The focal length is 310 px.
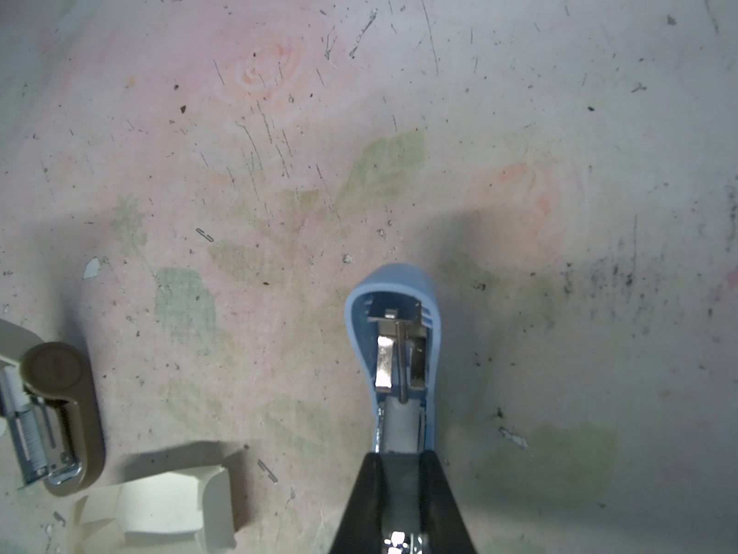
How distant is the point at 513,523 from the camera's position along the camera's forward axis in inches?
4.33

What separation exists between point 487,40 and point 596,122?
0.062 metres

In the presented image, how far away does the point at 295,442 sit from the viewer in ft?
0.454

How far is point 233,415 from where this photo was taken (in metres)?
0.149

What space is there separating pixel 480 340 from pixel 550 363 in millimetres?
28

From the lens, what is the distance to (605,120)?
12.7 cm

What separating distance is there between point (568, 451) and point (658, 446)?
0.031 meters

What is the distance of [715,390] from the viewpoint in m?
0.100

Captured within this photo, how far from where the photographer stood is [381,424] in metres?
0.091

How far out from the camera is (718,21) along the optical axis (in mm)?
121

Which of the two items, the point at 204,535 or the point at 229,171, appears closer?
the point at 204,535

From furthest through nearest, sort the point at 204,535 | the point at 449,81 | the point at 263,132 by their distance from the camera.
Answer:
the point at 263,132 → the point at 449,81 → the point at 204,535

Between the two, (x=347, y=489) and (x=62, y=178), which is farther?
(x=62, y=178)

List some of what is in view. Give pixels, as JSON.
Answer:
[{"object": "blue stapler", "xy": [392, 336]}]

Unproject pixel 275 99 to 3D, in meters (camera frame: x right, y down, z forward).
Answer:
(-0.049, -0.088, 0.174)

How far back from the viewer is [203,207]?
0.174 m

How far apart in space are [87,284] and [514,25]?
25.3 centimetres

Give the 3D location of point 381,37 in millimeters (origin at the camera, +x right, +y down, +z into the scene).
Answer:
(7, -114, 163)
